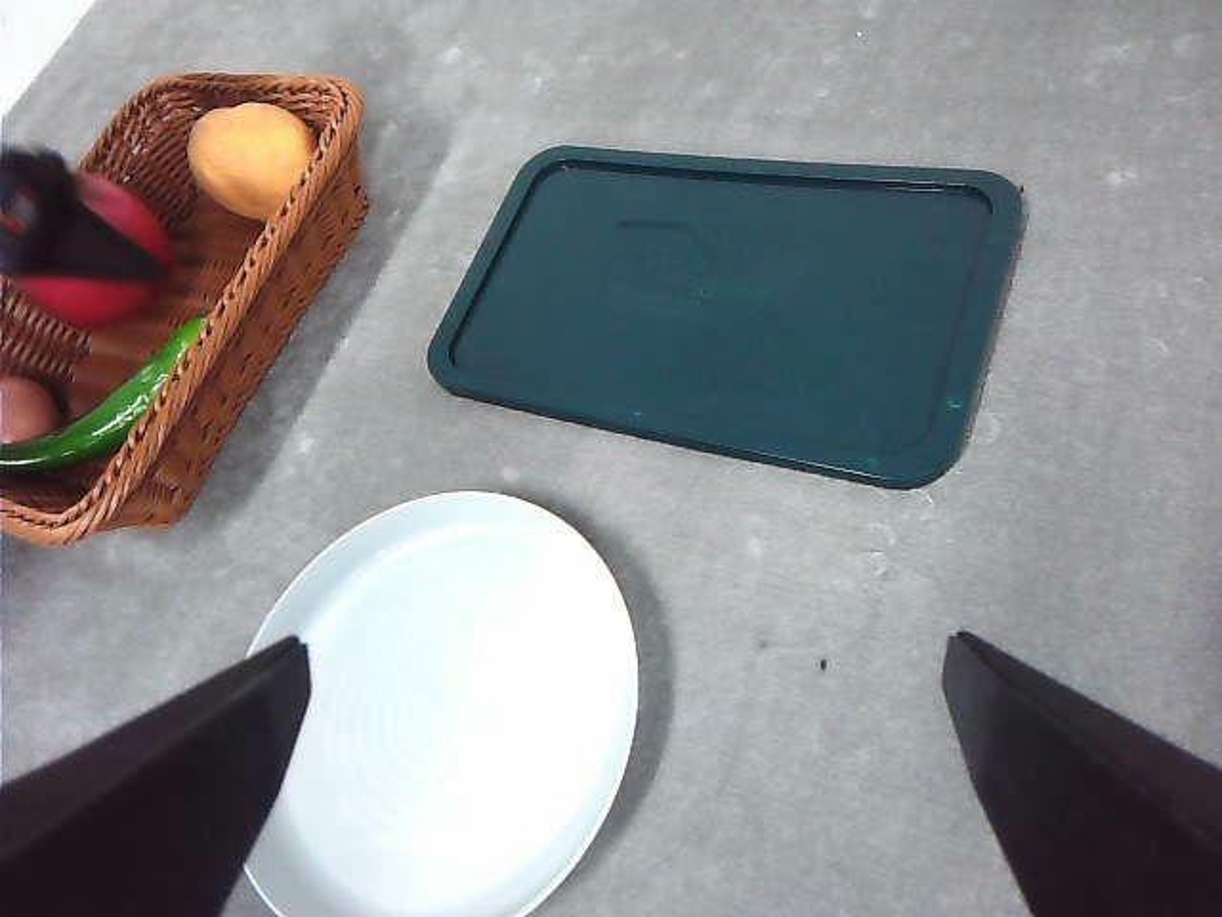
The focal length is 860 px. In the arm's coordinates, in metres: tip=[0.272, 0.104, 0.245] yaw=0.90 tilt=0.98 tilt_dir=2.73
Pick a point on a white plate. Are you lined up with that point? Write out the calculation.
White plate: pixel (451, 782)
Where the gripper would land if lowered vertically: (842, 866)
Gap right in the image ≈ -0.148 m
Gap up in the image ≈ 0.033 m
Image right, in the arm's axes = (cos(yaw), sin(yaw)) = (cos(0.90), sin(0.90)) = (0.622, 0.783)
Image up, in the arm's axes = (-sin(yaw), cos(yaw)) = (-0.783, 0.622)
Move = gap right * image right + gap up * image up = -0.148 * (0.622, 0.783) + 0.033 * (-0.783, 0.622) = (-0.118, -0.095) m
Target = tip + move = (0.272, 0.104) + (-0.118, -0.095) = (0.154, 0.009) m
Length of the move = sqrt((-0.118)^2 + (-0.095)^2) = 0.151 m
Lined up (within 0.02 m)? 0.151 >= 0.02, so no
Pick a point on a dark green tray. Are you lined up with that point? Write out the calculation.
Dark green tray: pixel (787, 314)
Where the gripper would land if lowered vertically: (842, 866)
Gap right in the image ≈ 0.006 m (measured in the arm's xy plane; from this camera angle, the point appears left of the landing spot)
Gap up in the image ≈ 0.228 m
Image right, in the arm's axes = (cos(yaw), sin(yaw)) = (cos(0.90), sin(0.90)) = (0.622, 0.783)
Image up, in the arm's axes = (-sin(yaw), cos(yaw)) = (-0.783, 0.622)
Move = gap right * image right + gap up * image up = 0.006 * (0.622, 0.783) + 0.228 * (-0.783, 0.622) = (-0.175, 0.147) m
Target = tip + move = (0.272, 0.104) + (-0.175, 0.147) = (0.097, 0.251) m
Length of the move = sqrt((-0.175)^2 + 0.147^2) = 0.229 m
Lined up (within 0.02 m)? 0.229 >= 0.02, so no
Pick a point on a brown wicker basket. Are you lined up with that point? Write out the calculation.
Brown wicker basket: pixel (252, 276)
Where the gripper would land if lowered vertically: (842, 866)
Gap right in the image ≈ -0.244 m
Gap up in the image ≈ 0.263 m
Image right, in the arm's axes = (cos(yaw), sin(yaw)) = (cos(0.90), sin(0.90)) = (0.622, 0.783)
Image up, in the arm's axes = (-sin(yaw), cos(yaw)) = (-0.783, 0.622)
Move = gap right * image right + gap up * image up = -0.244 * (0.622, 0.783) + 0.263 * (-0.783, 0.622) = (-0.358, -0.027) m
Target = tip + move = (0.272, 0.104) + (-0.358, -0.027) = (-0.086, 0.077) m
Length of the move = sqrt((-0.358)^2 + (-0.027)^2) = 0.359 m
Lined up (within 0.02 m)? 0.359 >= 0.02, so no
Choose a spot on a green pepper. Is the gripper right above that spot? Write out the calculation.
Green pepper: pixel (96, 434)
Where the gripper would land if lowered vertically: (842, 866)
Gap right in the image ≈ -0.347 m
Gap up in the image ≈ 0.206 m
Image right, in the arm's axes = (cos(yaw), sin(yaw)) = (cos(0.90), sin(0.90)) = (0.622, 0.783)
Image up, in the arm's axes = (-sin(yaw), cos(yaw)) = (-0.783, 0.622)
Move = gap right * image right + gap up * image up = -0.347 * (0.622, 0.783) + 0.206 * (-0.783, 0.622) = (-0.377, -0.144) m
Target = tip + move = (0.272, 0.104) + (-0.377, -0.144) = (-0.105, -0.040) m
Length of the move = sqrt((-0.377)^2 + (-0.144)^2) = 0.404 m
Lined up (within 0.02 m)? 0.404 >= 0.02, so no
